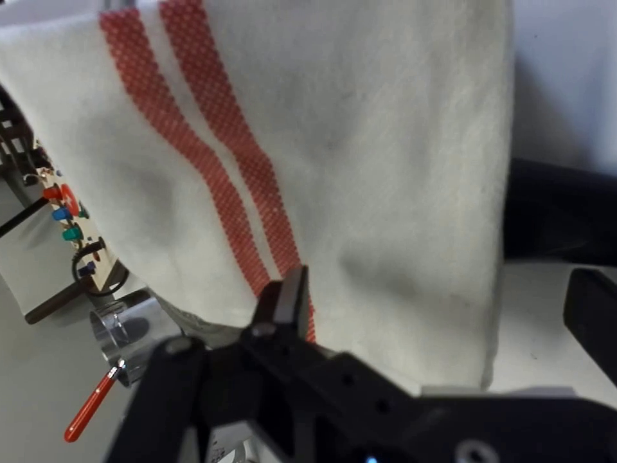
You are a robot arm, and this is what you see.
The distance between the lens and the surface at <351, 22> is 114 millimeters.
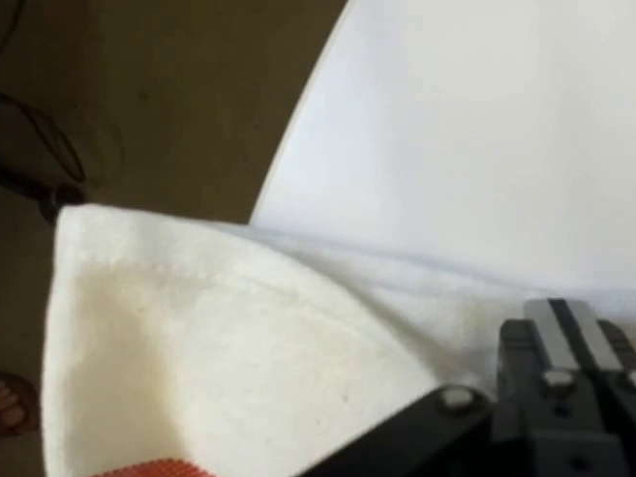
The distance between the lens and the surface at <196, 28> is 1248 millimeters.
